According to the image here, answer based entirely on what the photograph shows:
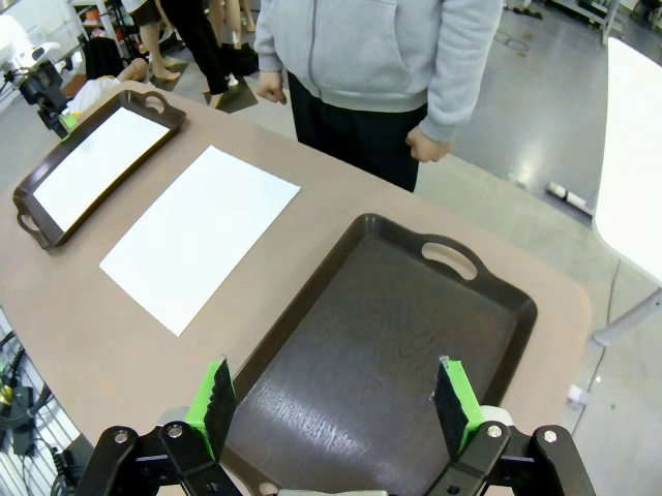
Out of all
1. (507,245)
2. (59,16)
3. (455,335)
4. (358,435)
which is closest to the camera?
(358,435)

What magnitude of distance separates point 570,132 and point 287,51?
2.11 m

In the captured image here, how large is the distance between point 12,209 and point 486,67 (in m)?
2.77

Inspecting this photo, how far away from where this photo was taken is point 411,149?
2.661 ft

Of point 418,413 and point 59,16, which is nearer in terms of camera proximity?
point 418,413

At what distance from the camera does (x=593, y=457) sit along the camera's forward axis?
1.08m

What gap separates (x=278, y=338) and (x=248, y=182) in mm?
280

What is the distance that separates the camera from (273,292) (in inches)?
19.97

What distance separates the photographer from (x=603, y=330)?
4.141 ft

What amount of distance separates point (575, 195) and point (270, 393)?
195.4 centimetres

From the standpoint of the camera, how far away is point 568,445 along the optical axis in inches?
3.04

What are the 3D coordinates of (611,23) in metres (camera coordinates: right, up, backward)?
(2.811, 2.374, -2.433)

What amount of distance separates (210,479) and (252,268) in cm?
46.0

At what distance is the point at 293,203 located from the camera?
22.86 inches

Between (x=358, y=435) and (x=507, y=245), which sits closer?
(x=358, y=435)

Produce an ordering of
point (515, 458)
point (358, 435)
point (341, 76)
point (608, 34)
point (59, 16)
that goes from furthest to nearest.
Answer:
1. point (608, 34)
2. point (59, 16)
3. point (341, 76)
4. point (358, 435)
5. point (515, 458)

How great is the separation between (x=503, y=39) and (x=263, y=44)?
275.6 cm

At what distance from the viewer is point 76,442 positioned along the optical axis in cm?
51.8

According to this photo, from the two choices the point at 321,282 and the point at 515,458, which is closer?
the point at 515,458

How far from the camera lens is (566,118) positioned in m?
2.03

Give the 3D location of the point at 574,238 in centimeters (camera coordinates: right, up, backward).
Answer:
(119.7, 9.7, -159.0)

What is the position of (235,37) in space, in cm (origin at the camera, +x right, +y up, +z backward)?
(-68.5, 153.1, -222.3)

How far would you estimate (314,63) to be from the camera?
62.8 centimetres
